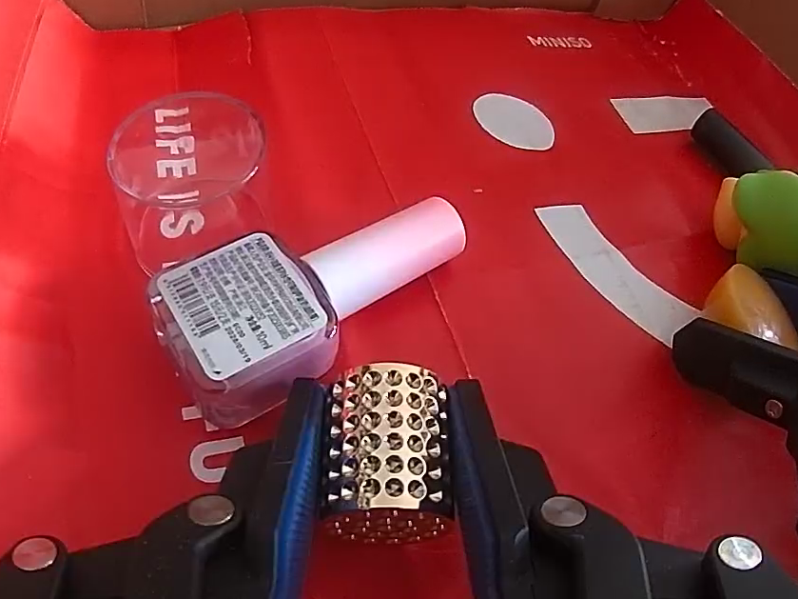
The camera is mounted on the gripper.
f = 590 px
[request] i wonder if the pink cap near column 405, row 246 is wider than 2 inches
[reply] Nope
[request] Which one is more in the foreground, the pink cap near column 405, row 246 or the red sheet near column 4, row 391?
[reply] red sheet
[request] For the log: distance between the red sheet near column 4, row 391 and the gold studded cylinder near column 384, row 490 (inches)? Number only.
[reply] 3.3
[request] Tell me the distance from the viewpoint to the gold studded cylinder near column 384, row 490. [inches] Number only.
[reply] 3.8
